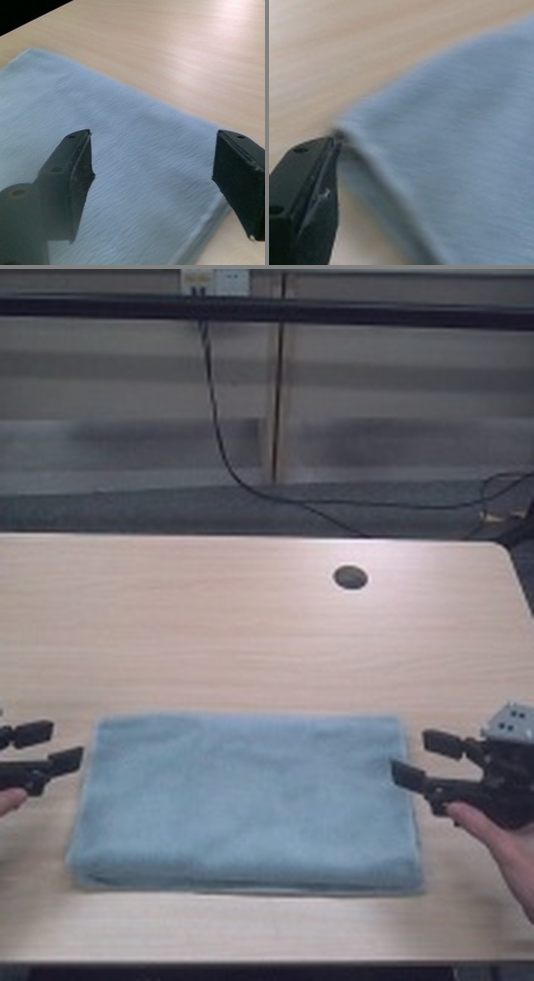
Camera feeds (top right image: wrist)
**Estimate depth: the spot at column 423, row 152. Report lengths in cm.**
~21.8 cm

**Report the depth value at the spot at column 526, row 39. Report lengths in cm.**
~29.3 cm

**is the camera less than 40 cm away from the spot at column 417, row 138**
yep

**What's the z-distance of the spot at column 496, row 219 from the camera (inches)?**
~8.0 in

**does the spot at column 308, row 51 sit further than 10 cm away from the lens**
yep

